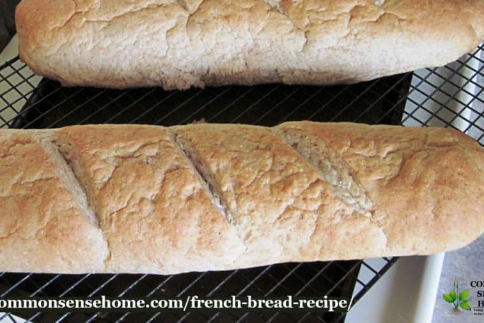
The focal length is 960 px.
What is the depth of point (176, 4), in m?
0.660
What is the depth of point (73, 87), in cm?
67.7
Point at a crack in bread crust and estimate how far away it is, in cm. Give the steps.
Position in the image: (73, 178)
Edges: (52, 131), (110, 257)
Span in the image = sqrt((110 - 52)**2 + (257 - 131)**2) = 139 px
Real span ~ 8.3 cm
Depth = focal length * real span / span in the image = 960 * 8.3 / 139 = 57.3 cm
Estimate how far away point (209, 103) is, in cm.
66.9
